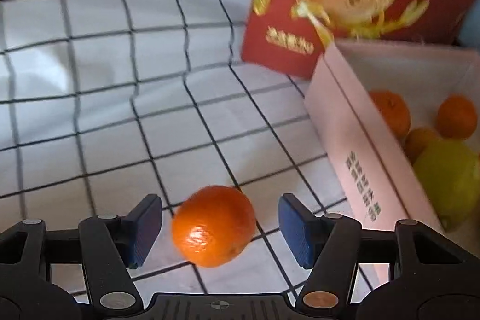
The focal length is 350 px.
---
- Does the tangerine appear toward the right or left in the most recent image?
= right
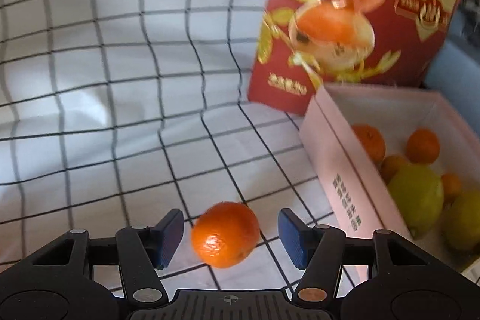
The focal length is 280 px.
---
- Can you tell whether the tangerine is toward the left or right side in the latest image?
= right
